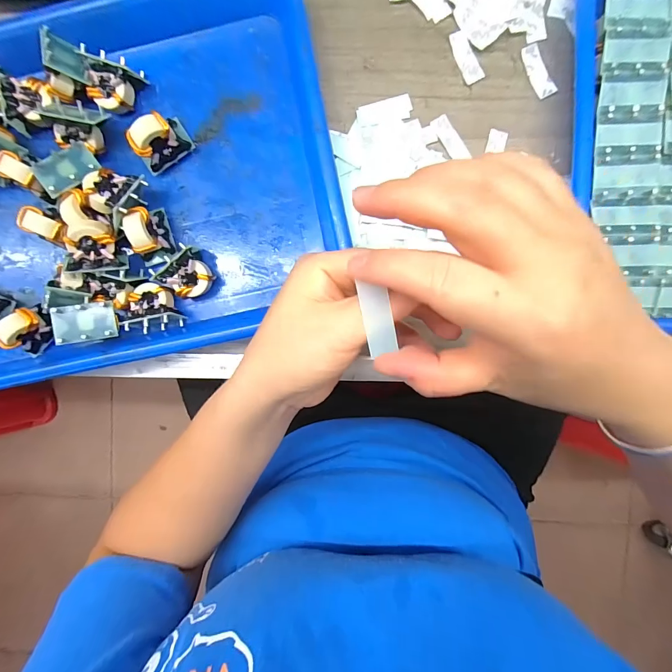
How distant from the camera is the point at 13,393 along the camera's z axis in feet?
2.895

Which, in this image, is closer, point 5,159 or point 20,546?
point 5,159

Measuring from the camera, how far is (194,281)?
0.257 m

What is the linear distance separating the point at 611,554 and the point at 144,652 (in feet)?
1.728

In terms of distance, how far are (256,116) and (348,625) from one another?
33.0 centimetres

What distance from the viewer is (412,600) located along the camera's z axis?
7.15 inches

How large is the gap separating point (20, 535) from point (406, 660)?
173.0cm

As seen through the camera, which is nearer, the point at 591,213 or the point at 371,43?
the point at 591,213

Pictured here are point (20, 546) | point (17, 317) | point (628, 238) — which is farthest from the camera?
point (20, 546)

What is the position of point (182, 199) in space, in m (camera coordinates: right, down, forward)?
(-0.119, -0.107, 0.270)

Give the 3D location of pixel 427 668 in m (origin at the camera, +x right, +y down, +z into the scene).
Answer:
(0.042, 0.151, 0.157)

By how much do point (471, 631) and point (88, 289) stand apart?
0.318 metres

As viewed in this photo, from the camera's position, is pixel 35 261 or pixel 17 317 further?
pixel 35 261

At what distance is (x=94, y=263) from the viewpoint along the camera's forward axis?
24.2 centimetres

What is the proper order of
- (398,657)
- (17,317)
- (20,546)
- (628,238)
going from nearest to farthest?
1. (398,657)
2. (628,238)
3. (17,317)
4. (20,546)

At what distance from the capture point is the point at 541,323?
116 millimetres

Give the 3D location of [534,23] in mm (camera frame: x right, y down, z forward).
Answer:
(143, -225, 249)

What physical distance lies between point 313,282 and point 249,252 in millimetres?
122

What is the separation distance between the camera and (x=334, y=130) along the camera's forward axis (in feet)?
0.859

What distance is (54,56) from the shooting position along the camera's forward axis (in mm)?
232

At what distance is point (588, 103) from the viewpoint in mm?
227

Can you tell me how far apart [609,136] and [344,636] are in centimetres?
32.6

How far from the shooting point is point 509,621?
170 millimetres
